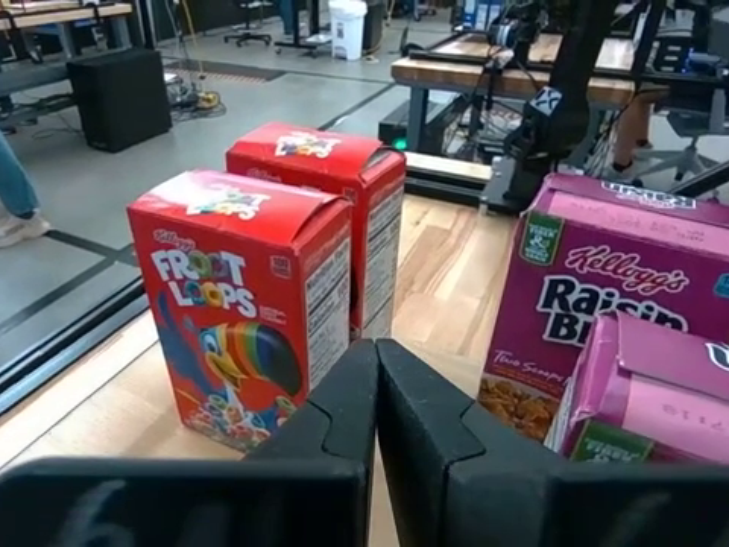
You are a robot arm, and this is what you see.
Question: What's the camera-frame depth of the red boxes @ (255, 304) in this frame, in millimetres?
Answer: approx. 171 millimetres

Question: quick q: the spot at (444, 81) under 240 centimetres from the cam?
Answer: yes

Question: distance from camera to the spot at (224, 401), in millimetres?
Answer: approx. 211 millimetres

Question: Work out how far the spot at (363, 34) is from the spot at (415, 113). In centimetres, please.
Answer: approx. 419.5 centimetres

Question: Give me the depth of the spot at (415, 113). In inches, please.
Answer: approx. 73.6 inches

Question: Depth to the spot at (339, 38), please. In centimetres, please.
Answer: approx. 559.3 centimetres

